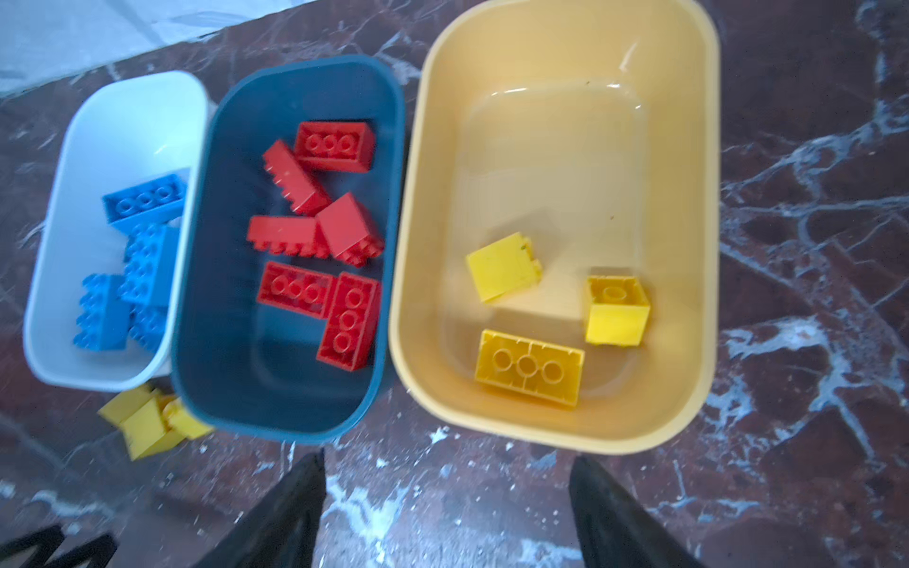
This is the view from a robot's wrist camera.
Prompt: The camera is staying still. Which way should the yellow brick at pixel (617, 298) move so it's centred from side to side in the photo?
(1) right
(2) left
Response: (2)

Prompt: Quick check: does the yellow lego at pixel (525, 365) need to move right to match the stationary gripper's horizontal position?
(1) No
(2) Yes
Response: (1)

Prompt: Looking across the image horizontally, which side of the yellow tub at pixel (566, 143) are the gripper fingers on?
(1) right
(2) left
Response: (2)

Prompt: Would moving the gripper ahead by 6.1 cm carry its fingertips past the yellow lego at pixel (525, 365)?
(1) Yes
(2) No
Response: (2)

